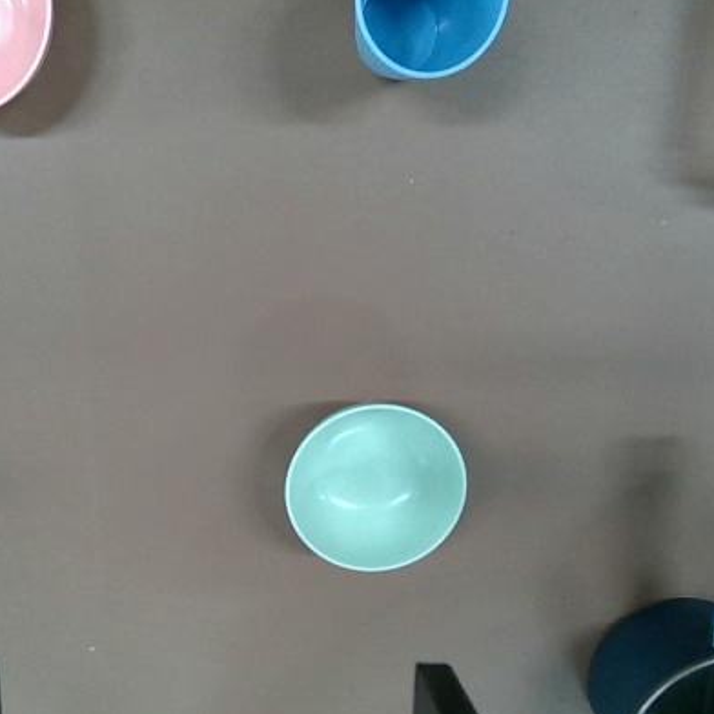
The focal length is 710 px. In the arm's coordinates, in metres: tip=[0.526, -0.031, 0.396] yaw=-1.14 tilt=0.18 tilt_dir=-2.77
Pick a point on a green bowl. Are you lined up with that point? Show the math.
Green bowl: at (377, 487)
Where the gripper would land: (244, 350)
Offset right in the image ≈ 0.105 m
Offset up in the image ≈ -0.111 m
Image right, in the arm's axes = (cos(yaw), sin(yaw)) = (cos(-1.14), sin(-1.14)) = (0.418, -0.909)
Image up, in the arm's axes = (-sin(yaw), cos(yaw)) = (0.909, 0.418)
Move = offset right · image right + offset up · image up = 0.105 · (0.418, -0.909) + (-0.111) · (0.909, 0.418) = (-0.057, -0.142) m
Target = tip + move = (0.526, -0.031) + (-0.057, -0.142) = (0.469, -0.173) m
Distance to move = √((-0.057)² + (-0.142)²) = 0.153 m
Lined up (within 0.02 m)? 0.153 ≥ 0.02, so no
